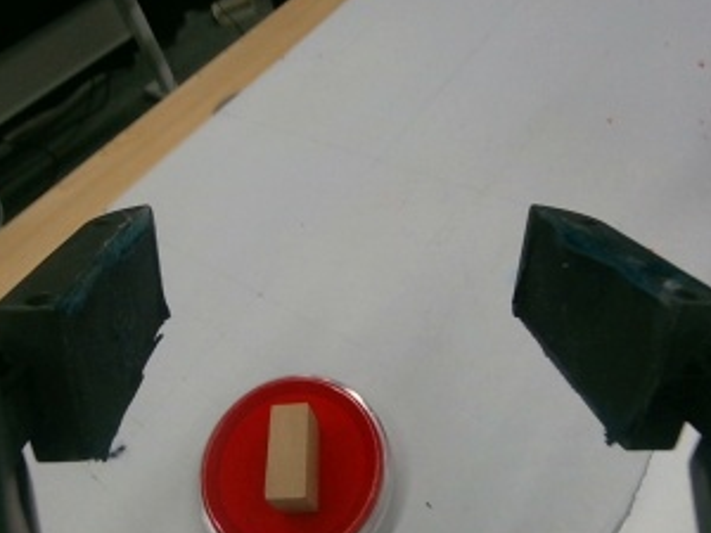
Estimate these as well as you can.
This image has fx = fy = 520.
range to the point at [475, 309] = 25 cm.
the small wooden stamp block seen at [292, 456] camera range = 18 cm.
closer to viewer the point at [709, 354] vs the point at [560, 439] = The point at [709, 354].
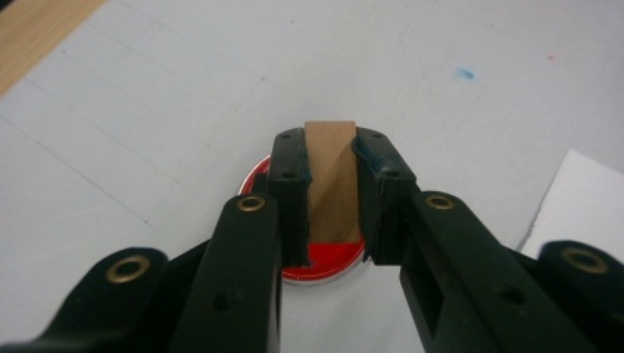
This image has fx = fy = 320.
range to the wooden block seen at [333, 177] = 10 cm.
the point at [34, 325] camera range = 18 cm.
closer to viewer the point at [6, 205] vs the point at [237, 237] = The point at [237, 237].
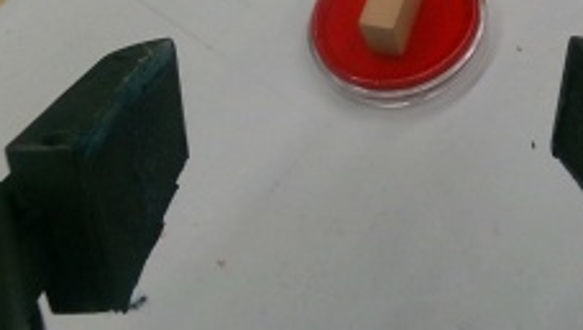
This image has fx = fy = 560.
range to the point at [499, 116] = 22 cm.
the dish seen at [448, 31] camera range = 23 cm.
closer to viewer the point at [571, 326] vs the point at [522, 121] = The point at [571, 326].
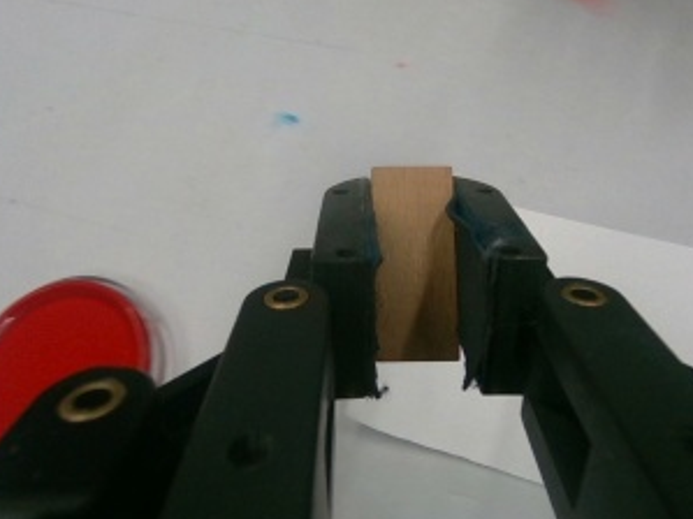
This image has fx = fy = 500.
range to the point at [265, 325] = 7 cm.
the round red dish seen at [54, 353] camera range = 21 cm.
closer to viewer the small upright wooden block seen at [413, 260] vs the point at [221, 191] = The small upright wooden block seen at [413, 260].
